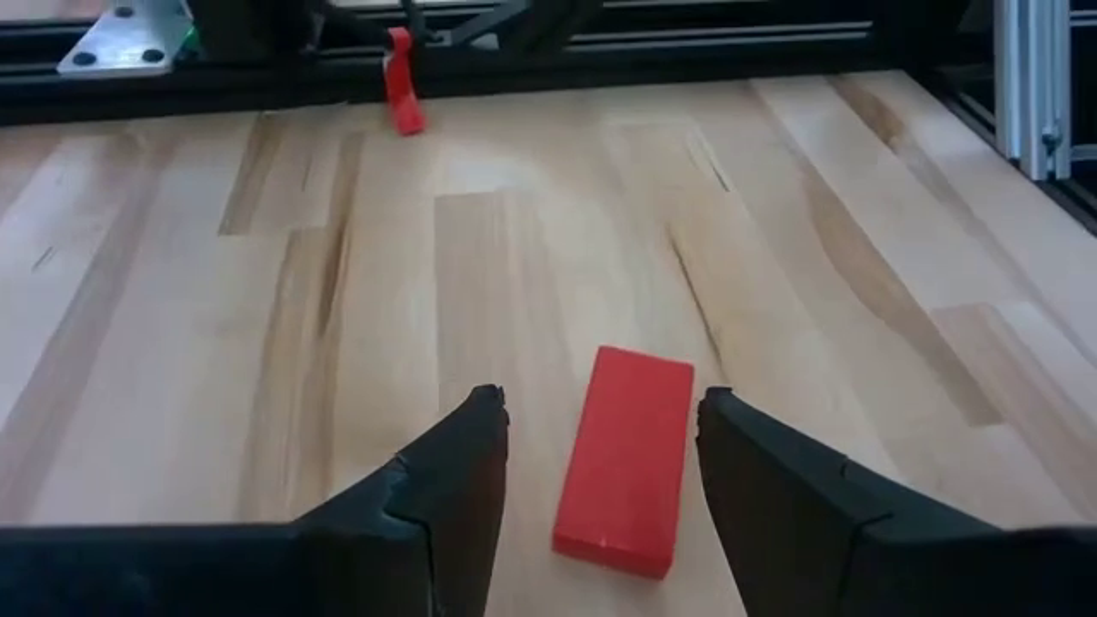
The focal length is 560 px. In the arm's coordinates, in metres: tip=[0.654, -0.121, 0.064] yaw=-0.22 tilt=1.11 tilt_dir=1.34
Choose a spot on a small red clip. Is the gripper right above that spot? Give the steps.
Small red clip: at (408, 117)
Spot straight below the gripper: (588, 512)
Offset right in the picture ≈ -0.080 m
Offset up in the picture ≈ 0.193 m
Picture right, in the arm's axes = (cos(yaw), sin(yaw)) = (cos(-0.22), sin(-0.22)) = (0.976, -0.218)
Picture up, in the arm's axes = (-sin(yaw), cos(yaw)) = (0.218, 0.976)
Move = offset right · picture right + offset up · picture up = -0.080 · (0.976, -0.218) + 0.193 · (0.218, 0.976) = (-0.036, 0.206) m
New position = tip + move = (0.654, -0.121) + (-0.036, 0.206) = (0.618, 0.085) m
Length of the move = √((-0.036)² + 0.206²) = 0.209 m
Lined up (within 0.02 m)? 0.209 ≥ 0.02, so no
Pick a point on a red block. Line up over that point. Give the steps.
Red block: at (614, 532)
Spot straight below the gripper: (588, 512)
Offset right in the picture ≈ 0.006 m
Offset up in the picture ≈ -0.006 m
Picture right, in the arm's axes = (cos(yaw), sin(yaw)) = (cos(-0.22), sin(-0.22)) = (0.976, -0.218)
Picture up, in the arm's axes = (-sin(yaw), cos(yaw)) = (0.218, 0.976)
Move = offset right · picture right + offset up · picture up = 0.006 · (0.976, -0.218) + (-0.006) · (0.218, 0.976) = (0.005, -0.007) m
New position = tip + move = (0.654, -0.121) + (0.005, -0.007) = (0.659, -0.128) m
Length of the move = √(0.005² + (-0.007)²) = 0.009 m
Lined up before the move (within 0.02 m)? 0.009 < 0.02, so yes
